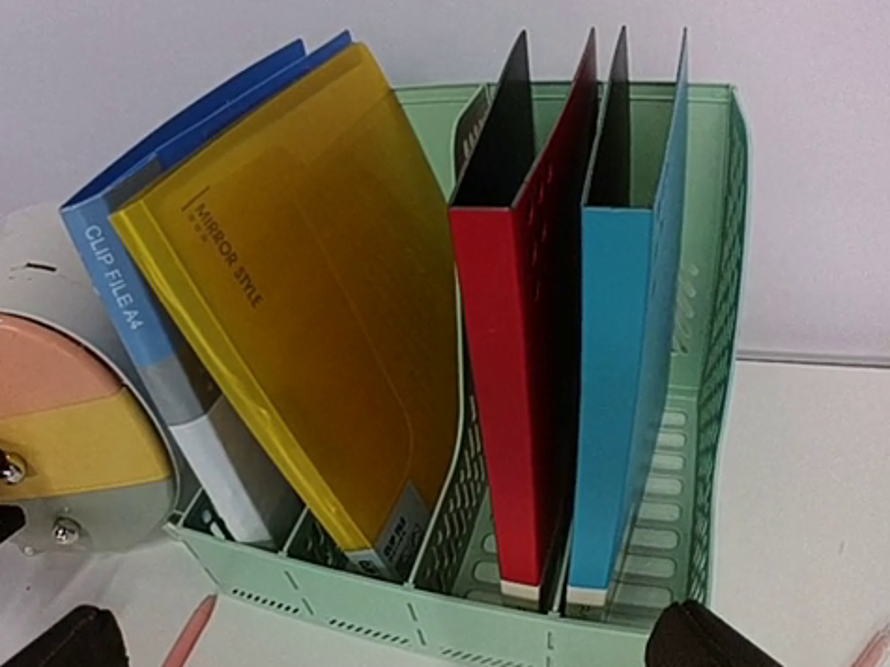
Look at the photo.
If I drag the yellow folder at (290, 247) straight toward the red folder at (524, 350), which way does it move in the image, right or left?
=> right
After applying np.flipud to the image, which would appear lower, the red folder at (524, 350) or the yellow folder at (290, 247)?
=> the yellow folder
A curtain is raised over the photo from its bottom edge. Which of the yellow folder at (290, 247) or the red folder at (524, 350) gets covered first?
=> the red folder
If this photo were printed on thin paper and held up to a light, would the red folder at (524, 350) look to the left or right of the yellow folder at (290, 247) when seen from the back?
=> left
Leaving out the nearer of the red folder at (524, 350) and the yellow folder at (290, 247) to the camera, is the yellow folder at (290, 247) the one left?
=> yes
